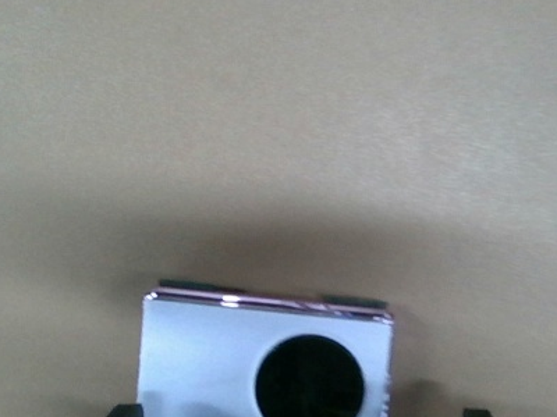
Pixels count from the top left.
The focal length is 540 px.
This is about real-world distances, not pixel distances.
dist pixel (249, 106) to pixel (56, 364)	10.6 centimeters
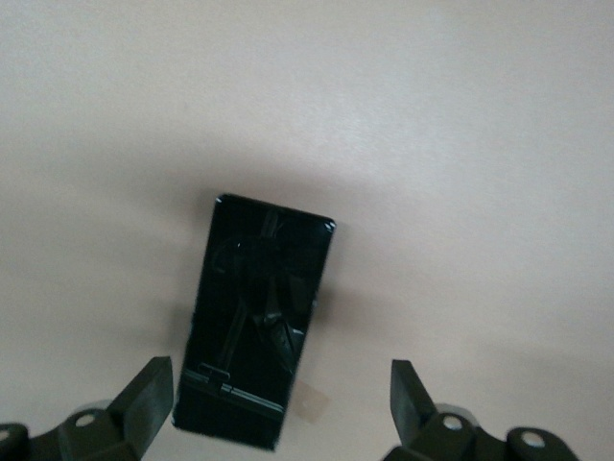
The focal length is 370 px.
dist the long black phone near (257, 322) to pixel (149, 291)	7.5 centimeters
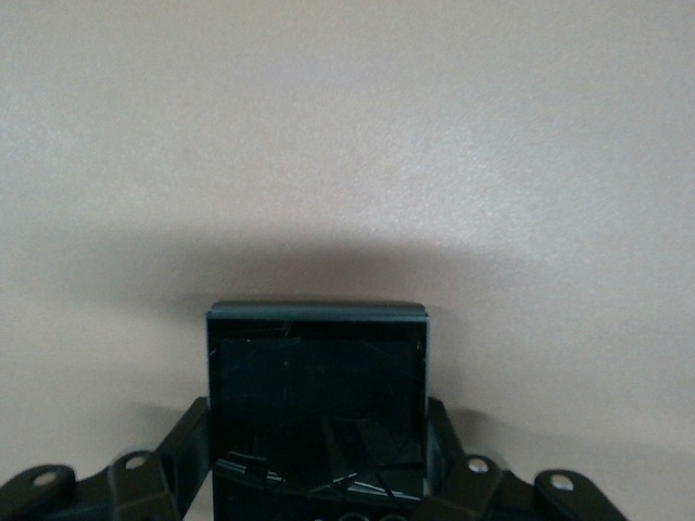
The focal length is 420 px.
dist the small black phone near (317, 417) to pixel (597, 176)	12.4 centimeters
